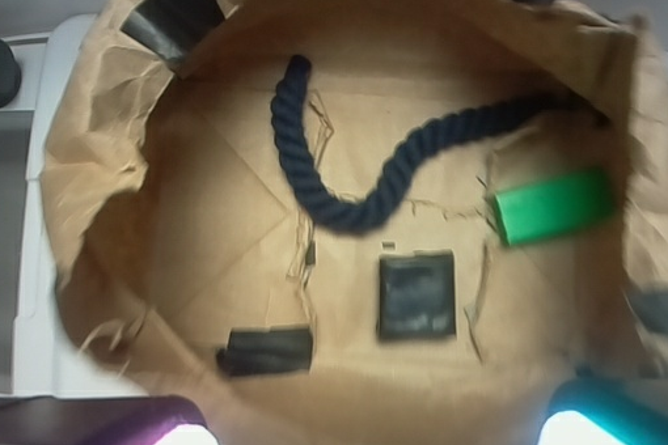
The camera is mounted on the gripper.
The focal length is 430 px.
**Question:** I'd like to know the width of the green block at 548,208.
Options: 0.02 m | 0.03 m | 0.01 m
**Answer:** 0.03 m

**Question:** the depth at the green block at 548,208?
Options: 0.11 m | 0.23 m | 0.49 m | 1.03 m
**Answer:** 0.23 m

**Question:** How long does the green block at 548,208 measure from end to end?
Options: 0.06 m | 0.13 m | 0.03 m | 0.02 m
**Answer:** 0.06 m

